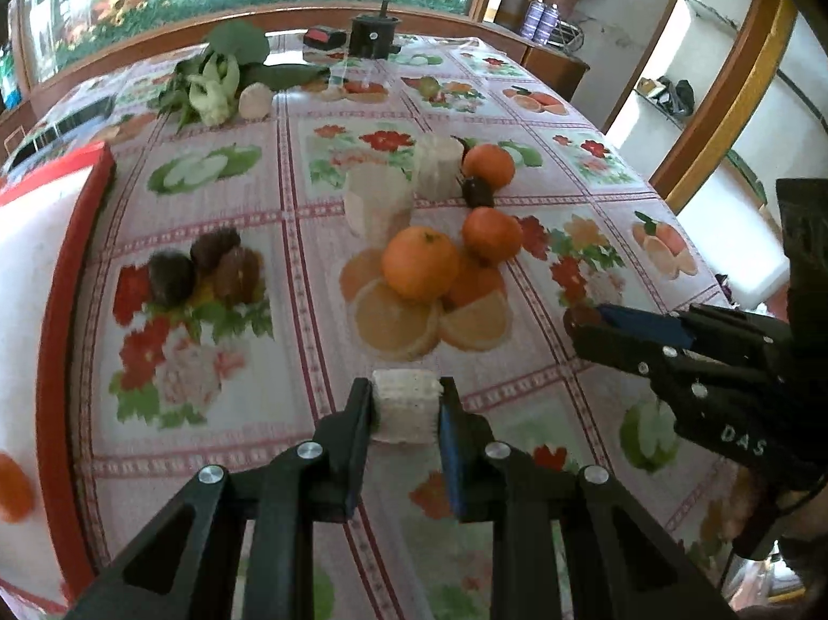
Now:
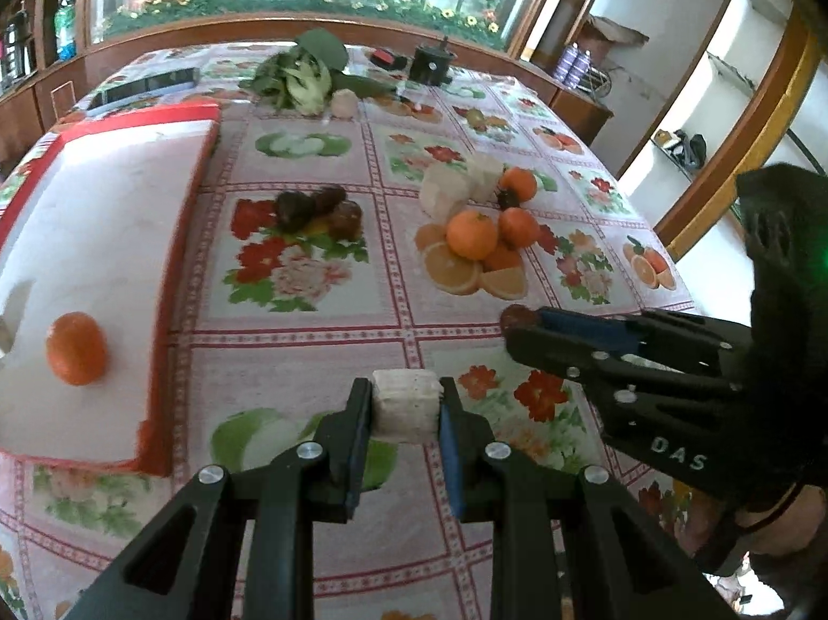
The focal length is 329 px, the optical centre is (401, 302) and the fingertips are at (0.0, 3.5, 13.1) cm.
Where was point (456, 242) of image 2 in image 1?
[397, 278]
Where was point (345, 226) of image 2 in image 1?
[232, 290]
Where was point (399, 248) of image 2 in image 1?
[316, 302]
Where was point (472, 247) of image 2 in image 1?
[422, 282]
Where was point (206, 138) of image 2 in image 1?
[84, 193]
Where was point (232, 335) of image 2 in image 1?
[126, 463]
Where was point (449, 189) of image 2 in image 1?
[382, 199]
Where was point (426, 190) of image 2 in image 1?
[350, 207]
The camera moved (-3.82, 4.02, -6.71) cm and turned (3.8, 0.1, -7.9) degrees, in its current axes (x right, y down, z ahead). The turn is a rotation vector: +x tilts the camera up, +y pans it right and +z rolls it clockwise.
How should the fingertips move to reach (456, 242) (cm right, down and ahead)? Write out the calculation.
Same point in image 1: (397, 278)
Lens distortion: small
Corrected for the turn = (397, 278) rotated by (-3.8, -0.1, 7.9) degrees = (398, 299)
Shift in x = 398 - 456 = -58 px
Pixels from centre = 398 - 401 = -3 px
Depth = (focal length * move right - pixels from centre * move ahead) / shift = (329 * (-3.82) - (-3) * (-6.71)) / (-58) = (-1256.78 - 20.13) / (-58) = -1276.91 / (-58) = 22.0 cm
Right of the camera ~ 3.7 cm
Down from the camera ~ -4.2 cm
From the fingertips = (right, down, depth) - fingertips = (3.7, -4.2, 22.0) - (0.0, 3.5, 13.1) = (3.7, -7.7, 8.9) cm
If I closed now, would that point be between the fingertips? no
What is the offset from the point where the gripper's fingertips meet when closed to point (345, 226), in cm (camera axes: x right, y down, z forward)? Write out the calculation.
Same point in image 1: (232, 290)
Lens distortion: too large to triangulate
Depth ~ 19.7 cm
Right of the camera ~ -3.5 cm
Down from the camera ~ -4.7 cm
From the fingertips = (right, down, depth) - fingertips = (-3.5, -4.7, 19.7) - (0.0, 3.5, 13.1) = (-3.5, -8.2, 6.6) cm
If I closed now, would that point be between the fingertips? no
